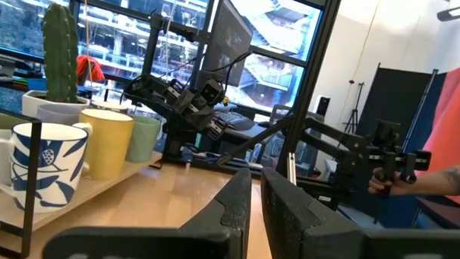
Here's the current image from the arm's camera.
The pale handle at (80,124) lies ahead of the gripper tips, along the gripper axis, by 28.2 cm.
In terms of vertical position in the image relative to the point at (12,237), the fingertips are further up.
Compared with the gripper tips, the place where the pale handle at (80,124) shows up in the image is higher.
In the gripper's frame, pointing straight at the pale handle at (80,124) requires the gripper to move down.
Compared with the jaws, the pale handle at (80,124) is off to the left.
